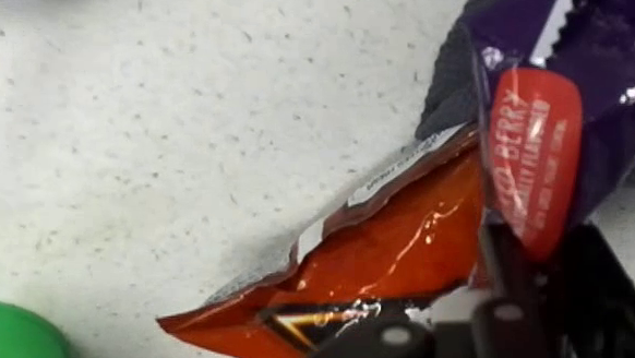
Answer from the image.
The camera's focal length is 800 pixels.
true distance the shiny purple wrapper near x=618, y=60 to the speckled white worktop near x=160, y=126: 0.179 meters
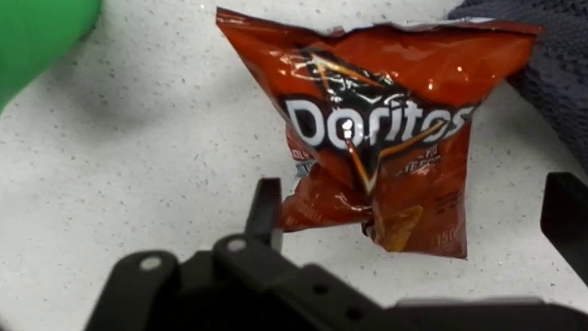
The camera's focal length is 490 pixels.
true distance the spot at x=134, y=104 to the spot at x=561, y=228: 0.231 meters
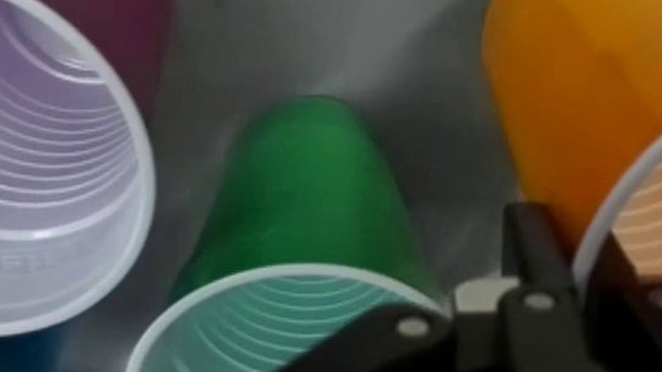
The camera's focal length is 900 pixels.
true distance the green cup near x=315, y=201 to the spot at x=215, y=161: 0.098 meters
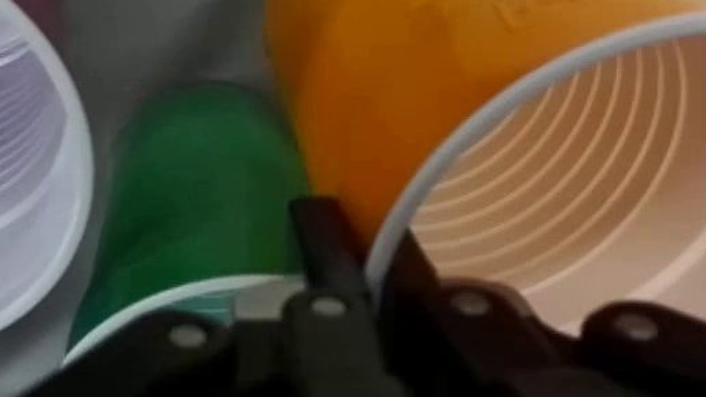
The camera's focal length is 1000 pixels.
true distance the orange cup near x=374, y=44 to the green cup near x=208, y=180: 0.082 meters
